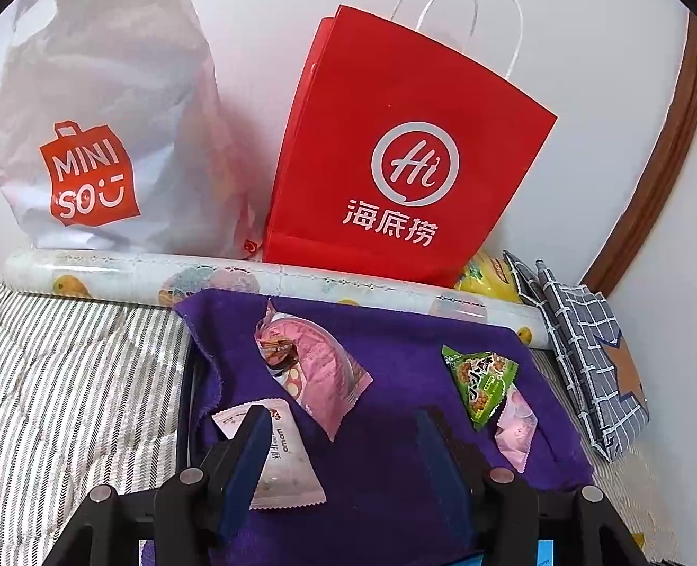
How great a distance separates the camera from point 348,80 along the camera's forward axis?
0.225 meters

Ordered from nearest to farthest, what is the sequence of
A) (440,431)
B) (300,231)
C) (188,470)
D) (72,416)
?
(188,470), (440,431), (72,416), (300,231)

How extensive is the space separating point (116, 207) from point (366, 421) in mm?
258

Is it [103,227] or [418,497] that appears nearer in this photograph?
[418,497]

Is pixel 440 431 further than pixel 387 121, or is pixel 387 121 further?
pixel 387 121

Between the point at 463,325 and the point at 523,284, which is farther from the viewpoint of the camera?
the point at 523,284

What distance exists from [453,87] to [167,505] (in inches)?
12.35

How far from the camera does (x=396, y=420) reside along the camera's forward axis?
233 millimetres

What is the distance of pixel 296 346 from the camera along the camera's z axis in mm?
198

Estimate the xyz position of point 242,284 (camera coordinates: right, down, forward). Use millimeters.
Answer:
(-82, 0, 246)

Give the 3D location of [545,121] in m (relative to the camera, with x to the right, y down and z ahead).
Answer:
(0.189, -0.166, 0.248)

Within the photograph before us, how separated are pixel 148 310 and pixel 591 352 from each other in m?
0.571

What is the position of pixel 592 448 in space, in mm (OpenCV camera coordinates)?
(307, 191, 280)

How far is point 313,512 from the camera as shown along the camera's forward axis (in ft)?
0.507

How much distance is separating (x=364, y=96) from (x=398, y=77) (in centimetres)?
3.3

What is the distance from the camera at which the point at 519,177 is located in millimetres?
290

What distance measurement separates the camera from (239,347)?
233 mm

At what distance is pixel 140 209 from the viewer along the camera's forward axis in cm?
21.4

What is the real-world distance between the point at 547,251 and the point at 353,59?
1.691ft

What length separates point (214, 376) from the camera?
0.189 meters

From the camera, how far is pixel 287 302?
255 mm

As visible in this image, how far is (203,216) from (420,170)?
0.195 metres

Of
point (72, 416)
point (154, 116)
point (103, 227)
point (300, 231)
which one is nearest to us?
point (72, 416)
